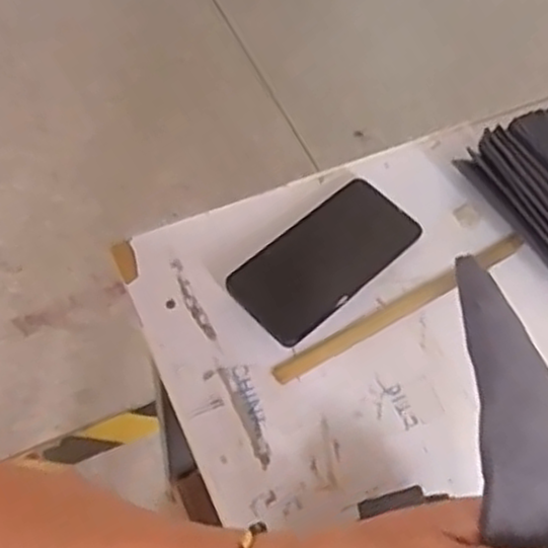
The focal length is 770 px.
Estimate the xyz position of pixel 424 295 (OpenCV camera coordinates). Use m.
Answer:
(0.123, 0.018, 0.650)

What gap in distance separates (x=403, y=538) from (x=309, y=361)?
0.929 ft

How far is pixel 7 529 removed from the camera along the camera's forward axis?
0.37 meters

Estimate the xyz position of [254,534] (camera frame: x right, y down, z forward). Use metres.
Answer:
(-0.010, 0.122, 0.358)

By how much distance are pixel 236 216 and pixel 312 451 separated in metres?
0.21

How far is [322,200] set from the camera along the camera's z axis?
0.68 metres

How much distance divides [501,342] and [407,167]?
404 mm

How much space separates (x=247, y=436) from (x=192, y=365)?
0.233 feet

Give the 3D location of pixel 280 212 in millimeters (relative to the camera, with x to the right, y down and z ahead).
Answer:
(4, -53, 671)

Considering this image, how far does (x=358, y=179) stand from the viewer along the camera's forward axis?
0.68 metres

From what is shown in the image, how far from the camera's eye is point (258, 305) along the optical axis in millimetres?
614

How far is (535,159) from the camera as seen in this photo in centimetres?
68.5

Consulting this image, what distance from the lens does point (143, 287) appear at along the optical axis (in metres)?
0.63

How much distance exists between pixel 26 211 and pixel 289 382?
1.06 m

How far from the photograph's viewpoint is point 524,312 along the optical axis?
0.65 metres

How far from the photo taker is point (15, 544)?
1.205 ft

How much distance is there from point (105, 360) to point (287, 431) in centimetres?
93.9

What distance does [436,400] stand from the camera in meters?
0.61
